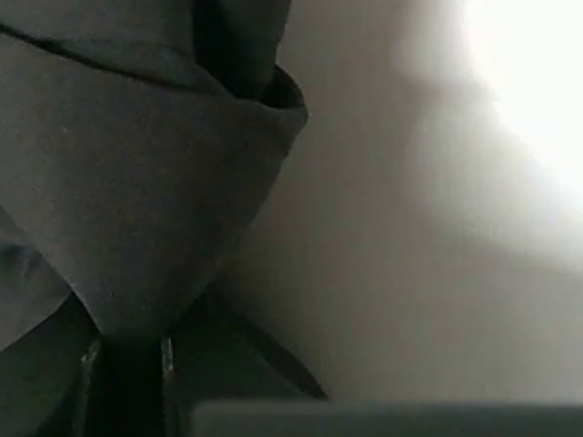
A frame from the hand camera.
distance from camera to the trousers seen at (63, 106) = 0.110 m
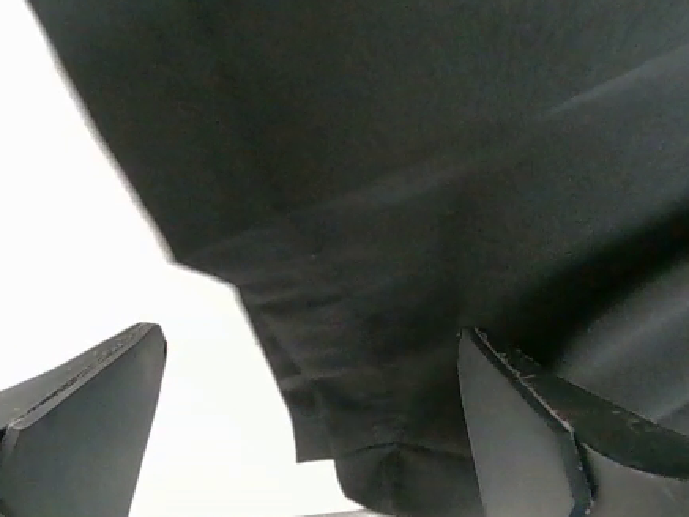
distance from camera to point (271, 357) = 0.171 m
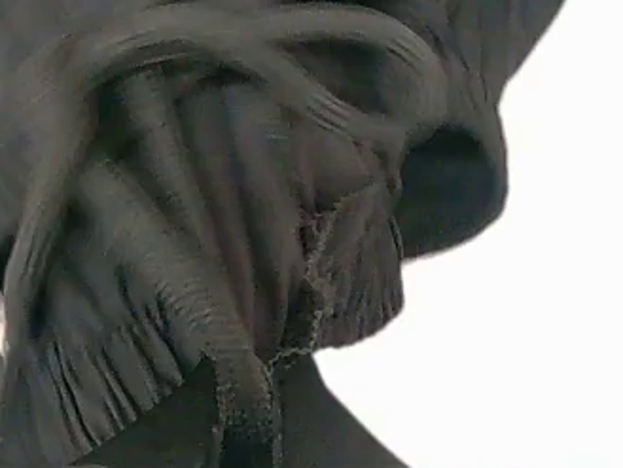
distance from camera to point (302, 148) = 0.146 m
